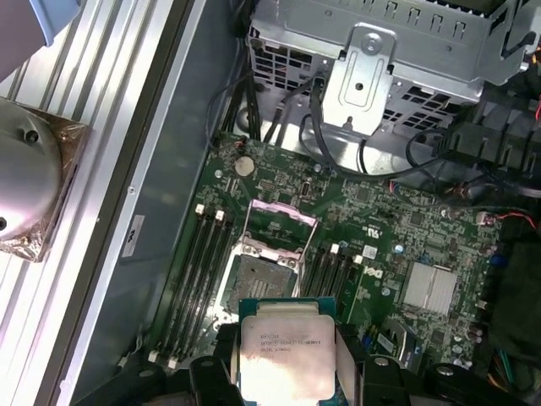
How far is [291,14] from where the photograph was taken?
269 millimetres

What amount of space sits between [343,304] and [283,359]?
196 mm

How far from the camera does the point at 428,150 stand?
0.356 m

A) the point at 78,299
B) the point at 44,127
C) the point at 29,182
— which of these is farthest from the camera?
the point at 44,127

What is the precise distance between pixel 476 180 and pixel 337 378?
262 millimetres

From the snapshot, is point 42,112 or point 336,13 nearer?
point 336,13

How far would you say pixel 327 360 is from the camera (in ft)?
0.484

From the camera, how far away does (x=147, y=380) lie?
0.102 m

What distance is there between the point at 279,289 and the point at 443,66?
9.49 inches

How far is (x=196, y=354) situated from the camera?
12.92 inches

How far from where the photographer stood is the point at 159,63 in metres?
0.197

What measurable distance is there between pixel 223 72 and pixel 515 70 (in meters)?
0.231

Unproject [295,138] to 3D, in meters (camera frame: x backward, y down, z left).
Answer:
(-0.358, -0.073, -0.029)

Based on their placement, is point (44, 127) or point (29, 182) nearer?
point (29, 182)

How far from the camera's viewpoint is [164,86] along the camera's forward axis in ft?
0.646

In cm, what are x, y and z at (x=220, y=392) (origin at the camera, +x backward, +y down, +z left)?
(-9.0, 5.0, 1.3)

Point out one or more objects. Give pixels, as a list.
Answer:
- cpu cover [270,207]

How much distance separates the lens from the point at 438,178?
0.331m
